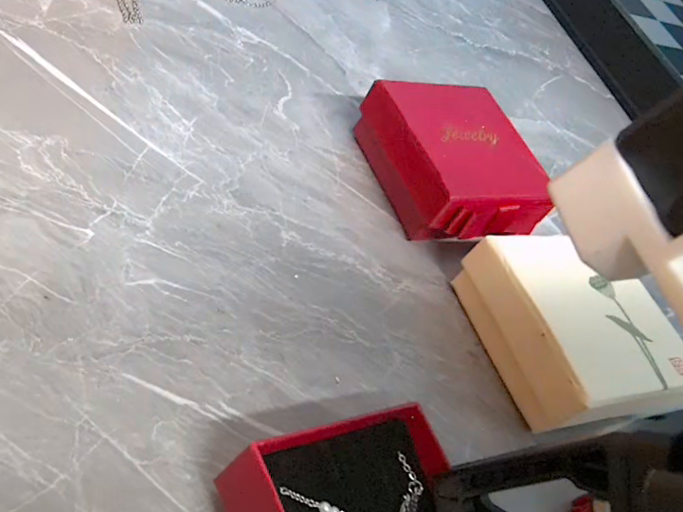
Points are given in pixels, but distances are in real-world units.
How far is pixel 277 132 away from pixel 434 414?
16.9 cm

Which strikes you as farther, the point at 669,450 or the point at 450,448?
the point at 450,448

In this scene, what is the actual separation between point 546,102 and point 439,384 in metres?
0.30

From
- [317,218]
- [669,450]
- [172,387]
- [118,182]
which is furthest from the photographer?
[317,218]

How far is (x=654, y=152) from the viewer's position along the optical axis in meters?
0.18

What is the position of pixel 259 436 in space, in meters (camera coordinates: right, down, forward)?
(-0.034, 0.068, 0.249)

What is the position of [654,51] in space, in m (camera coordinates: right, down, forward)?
(0.234, -0.146, 0.591)

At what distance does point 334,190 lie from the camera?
1.192 feet

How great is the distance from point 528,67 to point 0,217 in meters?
0.44

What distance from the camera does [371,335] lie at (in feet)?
1.02

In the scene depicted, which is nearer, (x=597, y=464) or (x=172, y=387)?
(x=597, y=464)

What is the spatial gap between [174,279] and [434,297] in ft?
0.47

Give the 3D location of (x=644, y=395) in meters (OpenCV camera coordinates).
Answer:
(0.130, 0.061, 0.320)

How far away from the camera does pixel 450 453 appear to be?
0.29 meters

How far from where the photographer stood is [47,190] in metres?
0.27

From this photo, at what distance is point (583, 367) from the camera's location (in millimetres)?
309

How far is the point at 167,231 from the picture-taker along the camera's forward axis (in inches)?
11.31

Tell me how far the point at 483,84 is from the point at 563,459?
0.36 meters

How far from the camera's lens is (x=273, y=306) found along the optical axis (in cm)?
29.2

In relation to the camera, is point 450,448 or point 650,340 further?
point 650,340

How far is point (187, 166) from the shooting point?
318 mm

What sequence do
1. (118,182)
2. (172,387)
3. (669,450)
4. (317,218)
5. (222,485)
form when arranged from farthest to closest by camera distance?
(317,218)
(118,182)
(172,387)
(222,485)
(669,450)

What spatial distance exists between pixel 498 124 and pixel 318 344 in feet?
0.60
